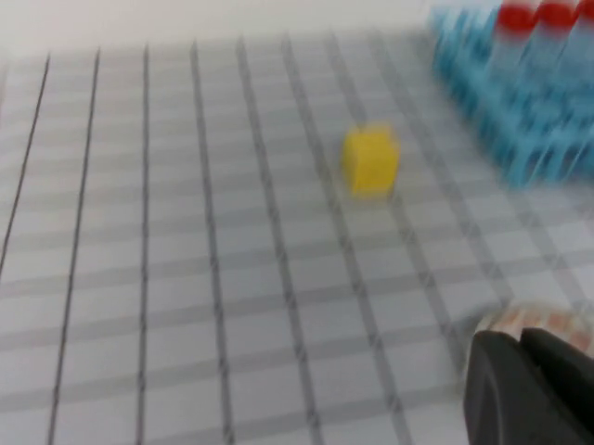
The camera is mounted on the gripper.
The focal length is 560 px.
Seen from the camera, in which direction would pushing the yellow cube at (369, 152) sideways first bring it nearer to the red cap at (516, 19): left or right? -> Right
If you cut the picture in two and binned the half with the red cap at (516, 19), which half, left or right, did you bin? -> Right
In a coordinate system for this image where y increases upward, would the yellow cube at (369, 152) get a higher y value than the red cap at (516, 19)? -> No
